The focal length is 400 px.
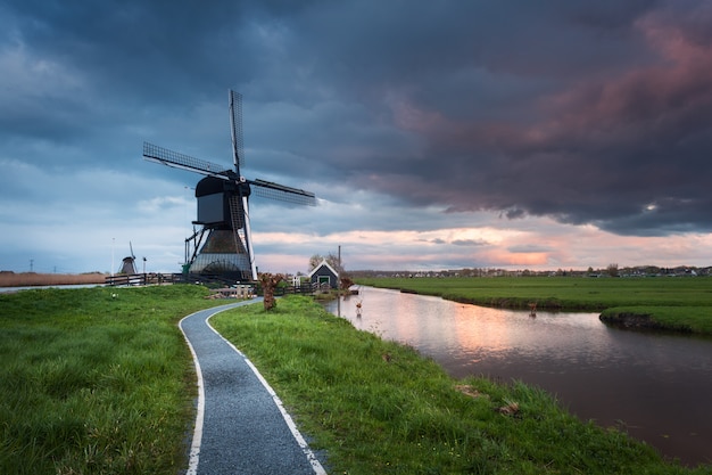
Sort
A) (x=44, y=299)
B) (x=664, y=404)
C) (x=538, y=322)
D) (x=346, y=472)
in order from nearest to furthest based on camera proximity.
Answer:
(x=346, y=472)
(x=664, y=404)
(x=44, y=299)
(x=538, y=322)

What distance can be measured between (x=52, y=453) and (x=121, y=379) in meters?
3.96

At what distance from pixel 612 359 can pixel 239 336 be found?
62.5 ft

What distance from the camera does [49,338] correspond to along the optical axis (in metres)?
15.1

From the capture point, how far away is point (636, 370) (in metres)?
18.6

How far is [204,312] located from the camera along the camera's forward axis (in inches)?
1149

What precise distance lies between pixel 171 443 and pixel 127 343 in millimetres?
8908

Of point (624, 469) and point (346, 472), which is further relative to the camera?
point (624, 469)

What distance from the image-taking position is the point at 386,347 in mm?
18328

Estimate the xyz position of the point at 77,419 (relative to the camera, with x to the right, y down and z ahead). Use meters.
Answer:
(-5.06, 3.31, 7.20)

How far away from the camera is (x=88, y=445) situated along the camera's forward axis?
249 inches

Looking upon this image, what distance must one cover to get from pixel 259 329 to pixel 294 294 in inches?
1464

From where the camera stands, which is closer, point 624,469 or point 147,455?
point 147,455

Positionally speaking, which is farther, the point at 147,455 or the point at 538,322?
the point at 538,322

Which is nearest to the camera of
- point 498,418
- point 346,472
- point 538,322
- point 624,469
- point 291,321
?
point 346,472

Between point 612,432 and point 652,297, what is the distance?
150ft

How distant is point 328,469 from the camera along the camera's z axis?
6.25 m

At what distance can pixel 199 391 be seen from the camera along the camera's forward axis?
1042 centimetres

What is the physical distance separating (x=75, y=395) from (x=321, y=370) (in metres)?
6.12

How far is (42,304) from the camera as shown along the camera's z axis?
83.8ft

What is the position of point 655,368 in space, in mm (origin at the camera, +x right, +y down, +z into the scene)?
(14256, 6222, 18828)

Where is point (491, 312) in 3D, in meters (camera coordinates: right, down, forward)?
(14.56, 8.04, 42.41)

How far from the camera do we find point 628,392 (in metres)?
15.6
